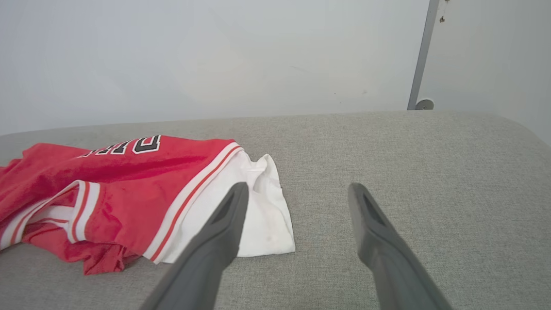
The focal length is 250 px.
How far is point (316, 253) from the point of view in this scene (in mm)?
230

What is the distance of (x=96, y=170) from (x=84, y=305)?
13.6 centimetres

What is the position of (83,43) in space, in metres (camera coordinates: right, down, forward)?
(-0.399, -0.233, 0.539)

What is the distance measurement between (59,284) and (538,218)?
462 millimetres

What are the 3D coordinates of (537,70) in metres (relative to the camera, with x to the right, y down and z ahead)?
(0.597, -0.192, 0.511)

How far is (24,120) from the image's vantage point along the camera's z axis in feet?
2.320

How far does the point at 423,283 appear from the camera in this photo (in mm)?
62

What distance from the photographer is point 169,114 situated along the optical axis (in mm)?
638

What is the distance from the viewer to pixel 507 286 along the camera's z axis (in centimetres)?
18.8

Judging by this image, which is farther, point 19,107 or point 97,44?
point 19,107

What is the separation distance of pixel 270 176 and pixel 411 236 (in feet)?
0.504

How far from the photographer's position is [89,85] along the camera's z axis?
2.009 ft

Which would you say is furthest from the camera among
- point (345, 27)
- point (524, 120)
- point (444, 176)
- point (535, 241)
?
point (524, 120)

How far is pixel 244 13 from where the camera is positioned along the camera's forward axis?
18.32 inches

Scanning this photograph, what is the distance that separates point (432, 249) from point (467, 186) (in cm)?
9.5

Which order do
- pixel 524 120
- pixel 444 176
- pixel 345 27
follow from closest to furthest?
pixel 444 176
pixel 345 27
pixel 524 120

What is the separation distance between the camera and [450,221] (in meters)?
0.233

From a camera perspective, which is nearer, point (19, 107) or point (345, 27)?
point (345, 27)

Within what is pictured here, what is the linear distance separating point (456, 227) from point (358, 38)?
37.8 centimetres

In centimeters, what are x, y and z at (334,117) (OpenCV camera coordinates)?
(9.4, -5.9, 39.8)

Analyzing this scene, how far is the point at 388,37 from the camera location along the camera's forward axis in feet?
1.507

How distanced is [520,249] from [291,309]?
20.7 centimetres

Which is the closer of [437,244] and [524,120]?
[437,244]
